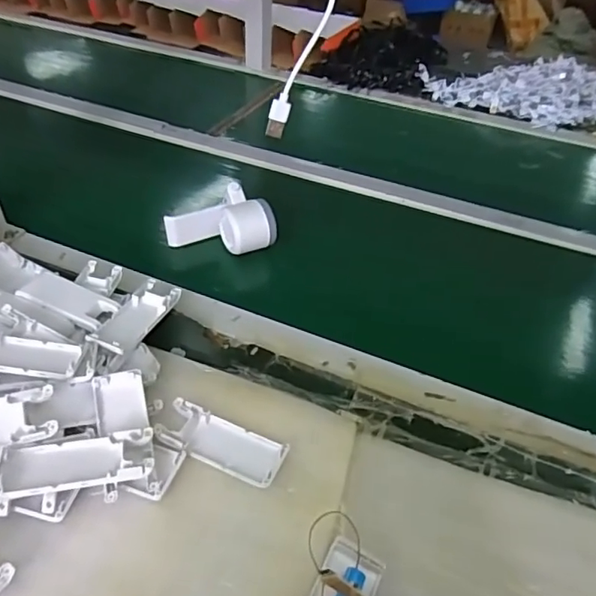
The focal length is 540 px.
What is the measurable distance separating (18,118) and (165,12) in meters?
0.415

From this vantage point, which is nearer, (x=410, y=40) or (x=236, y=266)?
(x=236, y=266)

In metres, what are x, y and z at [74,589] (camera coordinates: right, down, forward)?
(-0.147, 0.192, 0.352)

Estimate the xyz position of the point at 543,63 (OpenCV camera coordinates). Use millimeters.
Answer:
(474, -452, 1033)

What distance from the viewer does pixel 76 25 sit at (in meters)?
1.326

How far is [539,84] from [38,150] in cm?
100.4

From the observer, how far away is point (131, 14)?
128.6 centimetres

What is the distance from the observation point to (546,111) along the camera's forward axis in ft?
3.167

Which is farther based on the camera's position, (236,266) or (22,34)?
(22,34)

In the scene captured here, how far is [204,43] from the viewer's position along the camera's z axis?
120.2cm

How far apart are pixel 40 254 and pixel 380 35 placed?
92.3 centimetres

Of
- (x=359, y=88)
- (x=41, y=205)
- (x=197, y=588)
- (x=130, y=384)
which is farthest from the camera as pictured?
(x=41, y=205)

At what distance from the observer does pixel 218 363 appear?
0.514 metres

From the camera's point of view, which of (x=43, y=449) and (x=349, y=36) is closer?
(x=43, y=449)

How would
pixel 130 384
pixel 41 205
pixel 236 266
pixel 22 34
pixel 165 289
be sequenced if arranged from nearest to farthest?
pixel 130 384 < pixel 165 289 < pixel 236 266 < pixel 41 205 < pixel 22 34

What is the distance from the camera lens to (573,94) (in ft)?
3.285

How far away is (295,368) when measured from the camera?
51.6 cm

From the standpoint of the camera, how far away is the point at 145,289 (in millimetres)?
541

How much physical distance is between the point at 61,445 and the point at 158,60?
116.5 cm

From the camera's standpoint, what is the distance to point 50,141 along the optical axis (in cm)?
111.4

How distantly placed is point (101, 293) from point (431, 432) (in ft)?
1.137

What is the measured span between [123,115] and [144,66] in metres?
0.562

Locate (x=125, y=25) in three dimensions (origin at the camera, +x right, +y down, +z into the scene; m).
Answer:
(-0.419, -0.664, 1.303)
